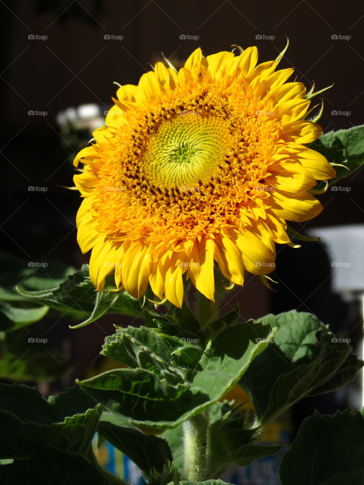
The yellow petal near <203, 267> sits 37 cm from the camera.
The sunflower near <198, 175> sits 40 cm from the camera.
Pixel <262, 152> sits 38 cm from the camera.
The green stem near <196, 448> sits 40 cm from the camera.
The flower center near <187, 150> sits 42 cm from the camera.
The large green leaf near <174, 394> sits 35 cm from the camera.
